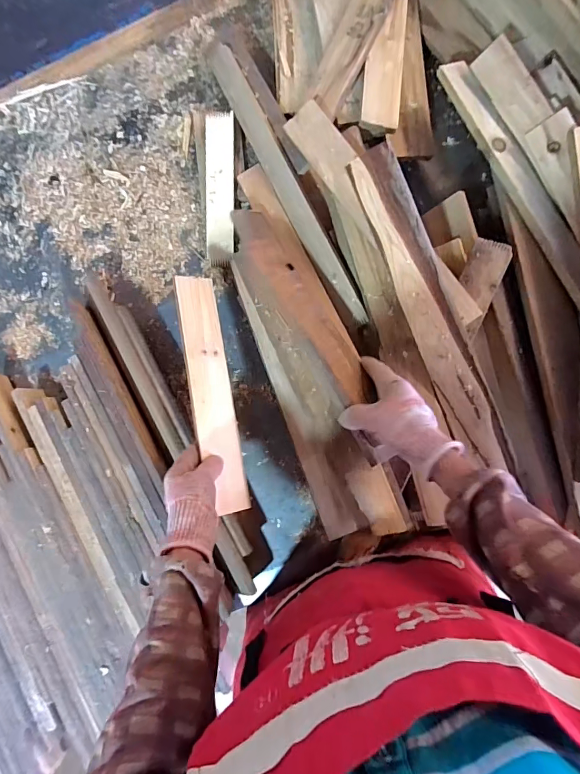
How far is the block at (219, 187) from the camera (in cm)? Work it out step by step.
Edges: (219, 112), (219, 263)
Real size ≈ 24.9 cm
Apparent size = 263 − 112 = 151 px
Focal length ≈ 400 px
Distance = focal length × real size / apparent size = 400 × 24.9 / 151 = 66.0 cm
